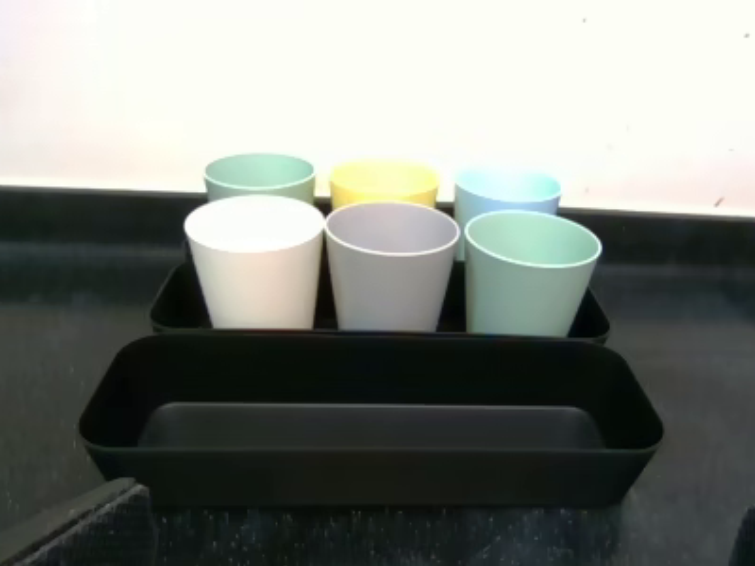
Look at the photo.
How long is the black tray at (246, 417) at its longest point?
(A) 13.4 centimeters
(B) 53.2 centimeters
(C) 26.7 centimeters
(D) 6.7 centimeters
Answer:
C
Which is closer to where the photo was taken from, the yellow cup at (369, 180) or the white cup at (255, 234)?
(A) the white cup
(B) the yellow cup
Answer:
A
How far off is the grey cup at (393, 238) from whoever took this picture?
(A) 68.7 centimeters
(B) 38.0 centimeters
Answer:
B
